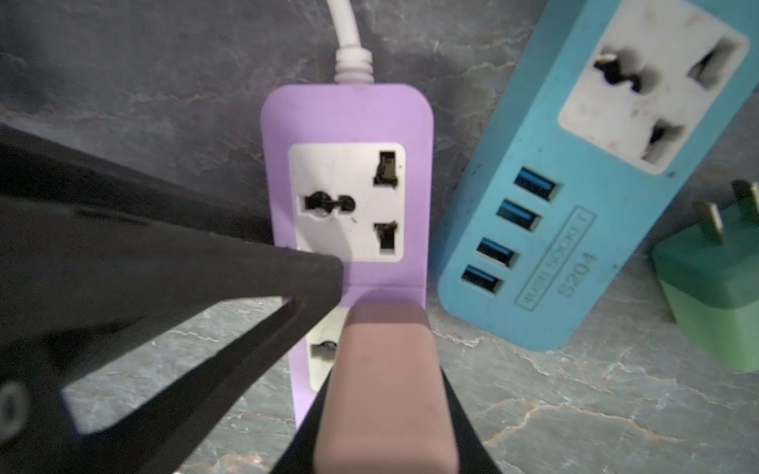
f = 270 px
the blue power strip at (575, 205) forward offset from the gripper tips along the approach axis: 0.4 inches
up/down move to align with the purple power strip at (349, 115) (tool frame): 3.2 inches up
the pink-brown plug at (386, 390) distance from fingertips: 1.6 inches
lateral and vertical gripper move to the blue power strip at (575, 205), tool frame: 2.2 inches right, 2.3 inches up
